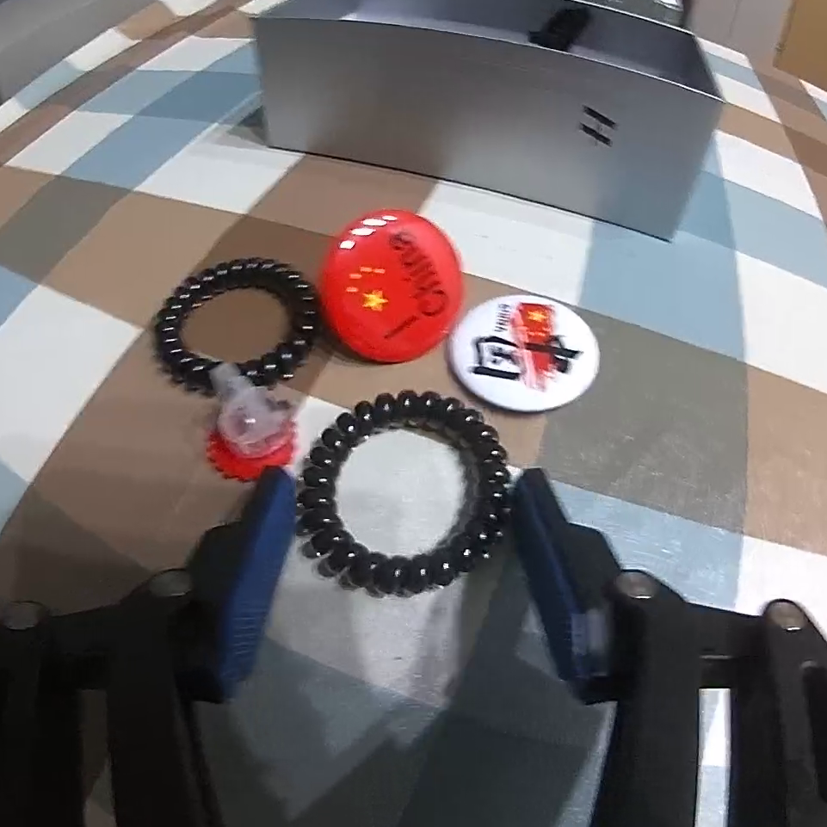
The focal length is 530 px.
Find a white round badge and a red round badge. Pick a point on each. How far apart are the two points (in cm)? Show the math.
White round badge: at (519, 349), depth ≈ 14.7 cm
Red round badge: at (390, 276), depth ≈ 14.4 cm
Offset across the image ≈ 4.1 cm
Depth offset = 14.7 - 14.4 = 0.3 cm
Total distance = sqrt(offset across the image^2 + depth offset^2) = sqrt(4.1^2 + 0.3^2) = 4.1 cm
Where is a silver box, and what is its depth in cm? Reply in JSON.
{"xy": [418, 74], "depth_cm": 17.6}
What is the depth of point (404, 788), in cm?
8.2
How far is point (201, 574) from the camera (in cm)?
7.7
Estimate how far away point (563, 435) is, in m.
0.137
